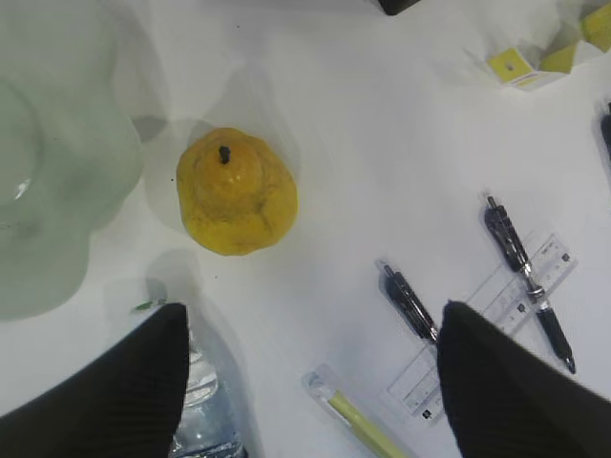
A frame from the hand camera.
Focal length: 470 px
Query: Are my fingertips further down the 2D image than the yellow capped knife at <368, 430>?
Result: No.
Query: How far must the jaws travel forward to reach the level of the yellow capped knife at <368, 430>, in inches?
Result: Approximately 6 in.
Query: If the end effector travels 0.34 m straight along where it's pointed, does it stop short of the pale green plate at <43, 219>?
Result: no
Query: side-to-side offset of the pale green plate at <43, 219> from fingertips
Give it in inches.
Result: Should be 6 in to the left.
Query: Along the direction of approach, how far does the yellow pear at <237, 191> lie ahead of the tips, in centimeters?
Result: About 11 cm, forward only.
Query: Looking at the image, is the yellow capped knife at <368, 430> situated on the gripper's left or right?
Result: Right.
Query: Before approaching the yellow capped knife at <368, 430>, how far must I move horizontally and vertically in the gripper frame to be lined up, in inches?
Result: You'd move 2 in to the right and 7 in down.
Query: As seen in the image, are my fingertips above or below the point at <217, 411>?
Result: The fingertips appear above the point at <217, 411> in the image.
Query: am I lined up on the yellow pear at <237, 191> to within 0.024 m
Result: no
